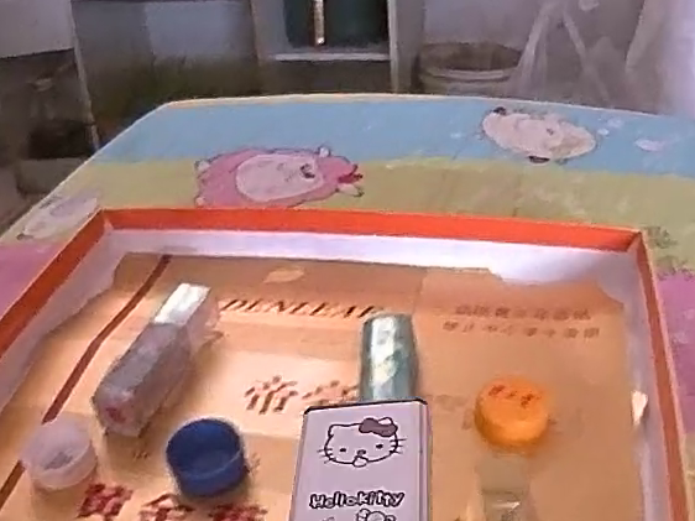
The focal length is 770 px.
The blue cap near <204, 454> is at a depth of 28.9 cm.
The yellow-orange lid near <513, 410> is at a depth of 29.2 cm.
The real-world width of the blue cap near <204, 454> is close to 2.9 cm.
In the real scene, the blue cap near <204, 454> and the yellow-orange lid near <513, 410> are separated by 12.1 cm, point to point.
